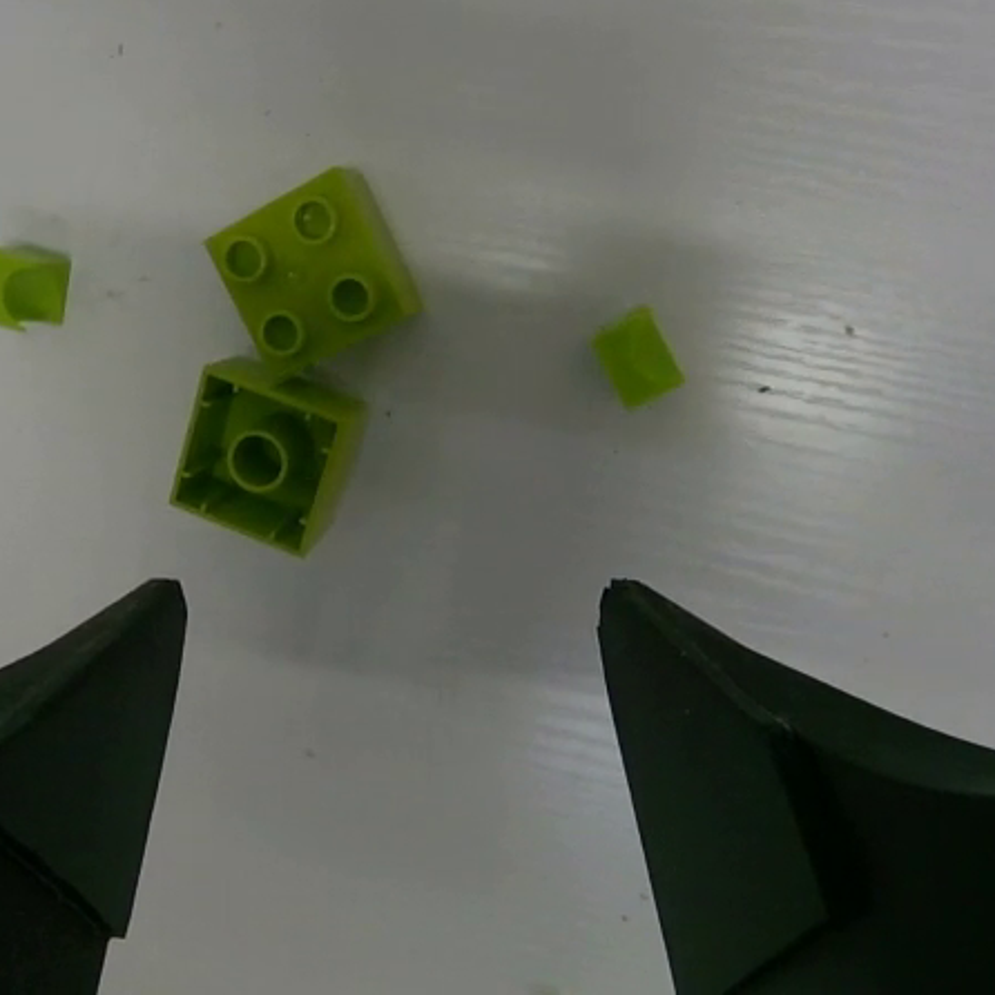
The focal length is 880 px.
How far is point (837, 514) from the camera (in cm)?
18.0
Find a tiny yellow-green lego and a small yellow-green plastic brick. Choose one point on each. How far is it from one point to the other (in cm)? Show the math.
Tiny yellow-green lego: pixel (21, 286), depth ~ 19.3 cm
Small yellow-green plastic brick: pixel (313, 271), depth ~ 17.0 cm
Difference across the image ~ 6.7 cm
Depth difference = 19.3 - 17.0 = 2.3 cm
Straight-line distance = sqrt(difference across the image**2 + depth difference**2) = sqrt(6.7**2 + 2.3**2) = 7.1 cm
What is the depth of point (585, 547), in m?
0.193
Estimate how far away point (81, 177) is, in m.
0.195
